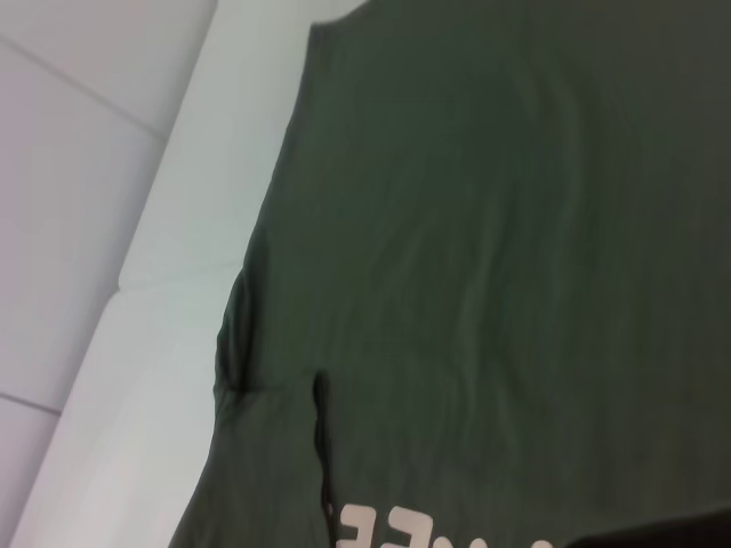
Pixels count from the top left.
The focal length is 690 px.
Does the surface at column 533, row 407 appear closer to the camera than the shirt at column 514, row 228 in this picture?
Yes
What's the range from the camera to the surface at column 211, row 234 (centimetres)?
Approximately 71.5 centimetres
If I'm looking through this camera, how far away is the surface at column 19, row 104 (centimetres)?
Approximately 83.3 centimetres
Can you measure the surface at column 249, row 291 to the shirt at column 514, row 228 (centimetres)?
Approximately 27.0 centimetres
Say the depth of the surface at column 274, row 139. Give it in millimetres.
Approximately 705 millimetres
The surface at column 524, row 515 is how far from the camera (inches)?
Approximately 13.1 inches
